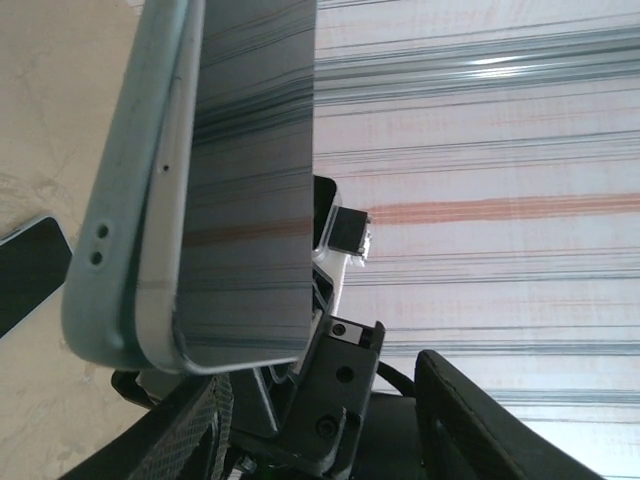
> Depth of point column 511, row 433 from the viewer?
~6.5 centimeters
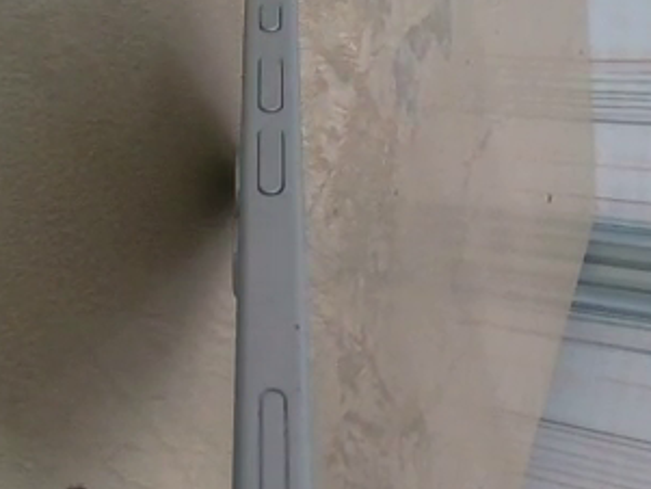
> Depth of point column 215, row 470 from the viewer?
~19.4 centimeters
